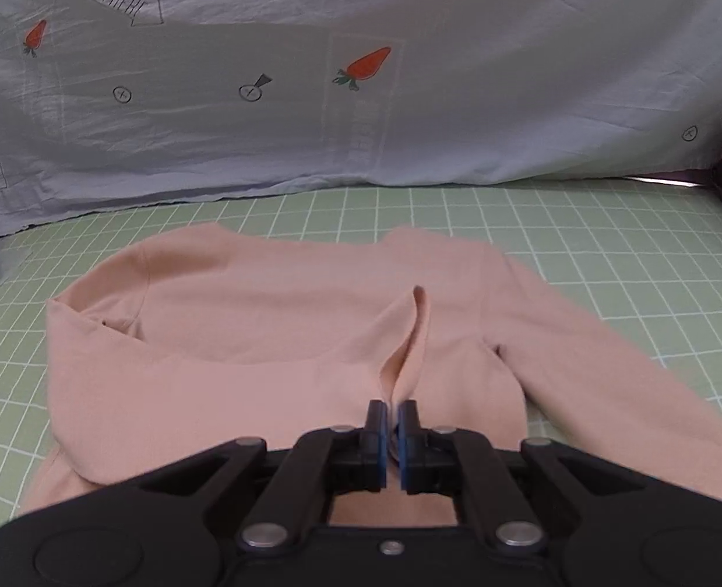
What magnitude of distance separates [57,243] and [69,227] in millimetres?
41

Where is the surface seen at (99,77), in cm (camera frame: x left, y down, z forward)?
(34.5, -27.8, 43.9)

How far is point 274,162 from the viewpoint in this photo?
1.699 ft

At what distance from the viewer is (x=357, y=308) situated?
13.37 inches

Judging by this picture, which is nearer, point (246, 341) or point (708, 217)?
point (246, 341)

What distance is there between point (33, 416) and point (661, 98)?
27.67 inches

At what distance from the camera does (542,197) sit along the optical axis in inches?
18.24

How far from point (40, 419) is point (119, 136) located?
39.3cm

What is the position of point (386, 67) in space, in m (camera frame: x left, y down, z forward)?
(-0.023, -0.241, 0.419)

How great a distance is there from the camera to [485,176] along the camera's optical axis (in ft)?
1.570

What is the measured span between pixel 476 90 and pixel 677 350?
0.331 metres

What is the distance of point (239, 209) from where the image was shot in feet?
1.630

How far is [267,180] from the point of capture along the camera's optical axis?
1.698ft

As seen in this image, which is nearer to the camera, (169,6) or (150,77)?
(169,6)

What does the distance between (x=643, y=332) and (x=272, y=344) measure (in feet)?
0.953

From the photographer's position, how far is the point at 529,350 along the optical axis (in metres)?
0.274

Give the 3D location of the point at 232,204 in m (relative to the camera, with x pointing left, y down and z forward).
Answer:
(0.158, -0.108, 0.508)

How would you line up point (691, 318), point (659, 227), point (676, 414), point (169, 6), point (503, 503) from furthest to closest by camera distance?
point (659, 227)
point (169, 6)
point (691, 318)
point (676, 414)
point (503, 503)

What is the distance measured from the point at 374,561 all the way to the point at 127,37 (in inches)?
21.77

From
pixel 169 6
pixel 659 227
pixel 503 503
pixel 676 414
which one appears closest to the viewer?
pixel 503 503

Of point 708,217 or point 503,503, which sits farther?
point 708,217

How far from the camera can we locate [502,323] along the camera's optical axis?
0.308m

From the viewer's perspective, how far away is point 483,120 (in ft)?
1.484
